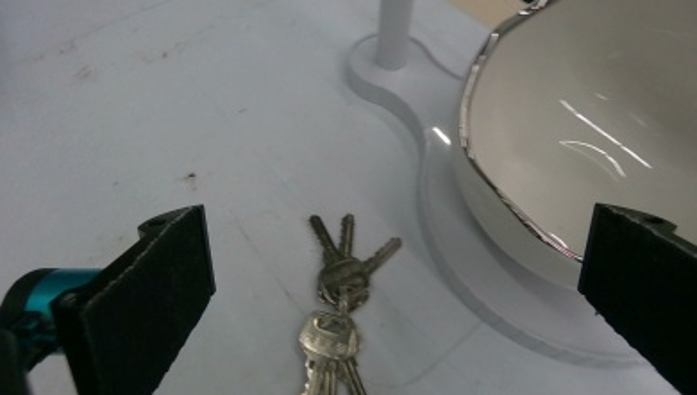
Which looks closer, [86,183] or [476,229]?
[476,229]

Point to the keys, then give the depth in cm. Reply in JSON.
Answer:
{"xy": [338, 320], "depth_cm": 18.6}

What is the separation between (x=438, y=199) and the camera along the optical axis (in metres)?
0.207

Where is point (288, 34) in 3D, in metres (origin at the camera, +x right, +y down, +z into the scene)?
(-0.046, -0.125, 0.299)

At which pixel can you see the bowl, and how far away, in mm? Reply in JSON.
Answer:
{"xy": [615, 124], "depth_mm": 198}

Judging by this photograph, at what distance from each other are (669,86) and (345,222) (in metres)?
0.164

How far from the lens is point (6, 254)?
20.6 centimetres

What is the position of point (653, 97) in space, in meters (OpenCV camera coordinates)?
(0.142, -0.047, 0.179)

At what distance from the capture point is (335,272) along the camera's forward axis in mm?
199

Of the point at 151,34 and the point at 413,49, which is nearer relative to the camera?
the point at 413,49

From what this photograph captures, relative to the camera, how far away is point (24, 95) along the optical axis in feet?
0.873

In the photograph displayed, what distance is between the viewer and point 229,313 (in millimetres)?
191

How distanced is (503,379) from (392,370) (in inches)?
2.02

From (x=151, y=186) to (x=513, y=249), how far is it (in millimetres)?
199

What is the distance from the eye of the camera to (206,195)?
0.740ft

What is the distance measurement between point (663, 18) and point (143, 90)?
292mm

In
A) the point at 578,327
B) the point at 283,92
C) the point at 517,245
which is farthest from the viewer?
the point at 283,92

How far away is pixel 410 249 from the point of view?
0.685 ft

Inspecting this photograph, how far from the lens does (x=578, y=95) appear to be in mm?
198
